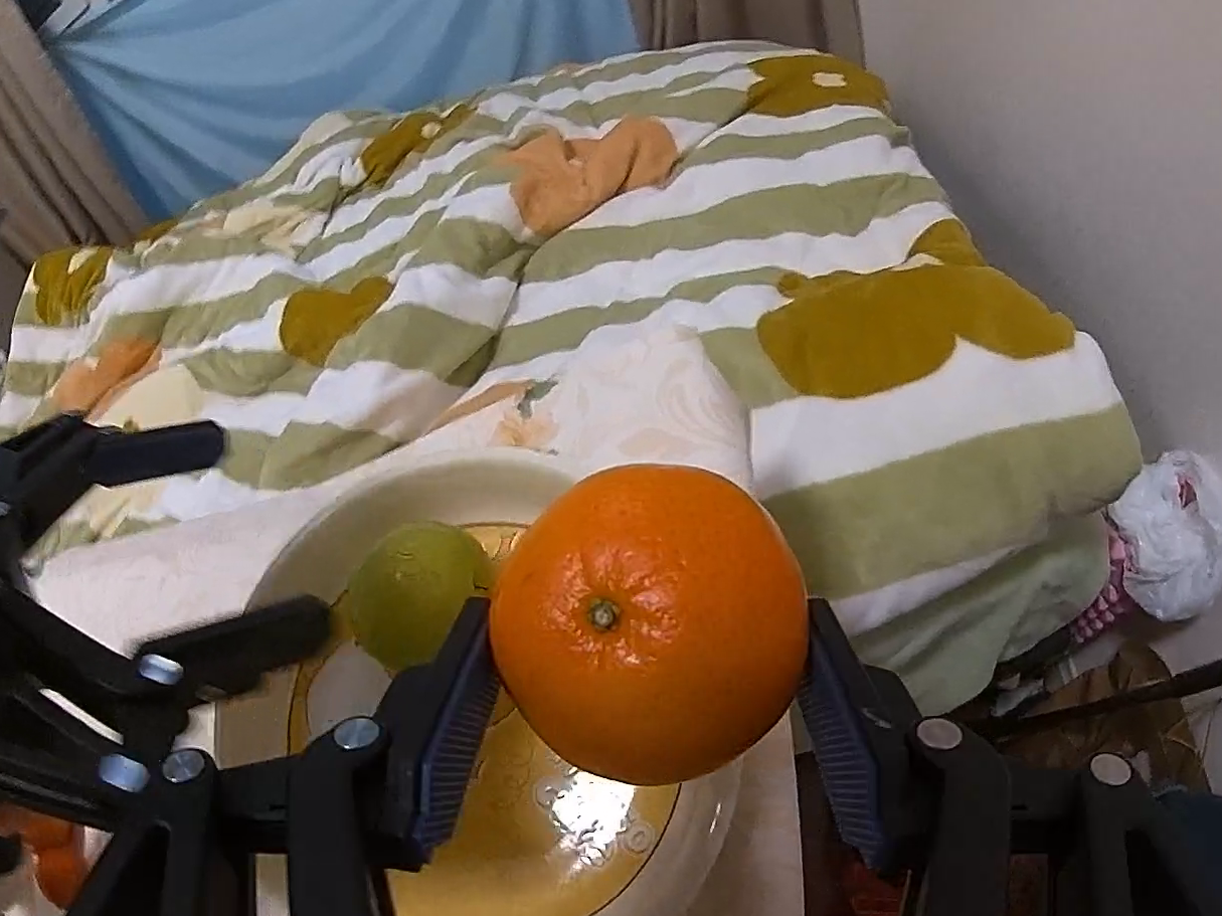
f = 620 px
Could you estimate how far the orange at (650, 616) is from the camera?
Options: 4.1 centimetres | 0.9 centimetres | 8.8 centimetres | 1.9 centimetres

8.8 centimetres

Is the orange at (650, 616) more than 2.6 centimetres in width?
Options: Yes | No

Yes

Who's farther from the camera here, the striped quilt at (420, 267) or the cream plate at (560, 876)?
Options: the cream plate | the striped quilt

the striped quilt

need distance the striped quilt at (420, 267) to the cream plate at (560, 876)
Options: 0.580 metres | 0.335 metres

0.580 metres

